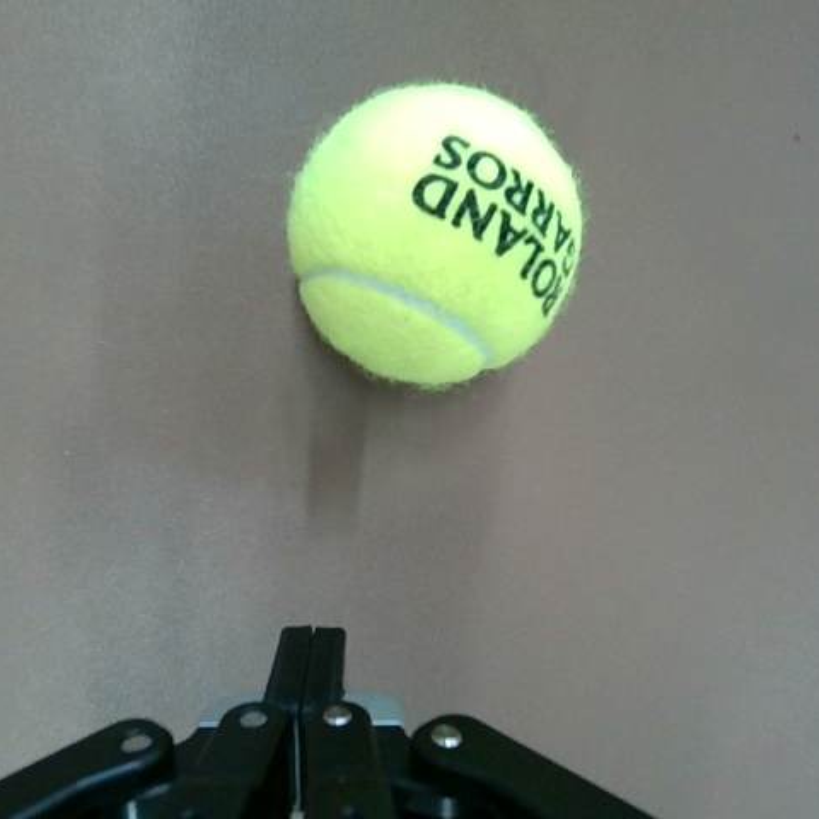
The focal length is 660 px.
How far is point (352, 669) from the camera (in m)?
0.212
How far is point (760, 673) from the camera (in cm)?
23.8
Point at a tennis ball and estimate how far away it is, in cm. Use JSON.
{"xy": [435, 226], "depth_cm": 13.1}
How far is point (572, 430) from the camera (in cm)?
20.8
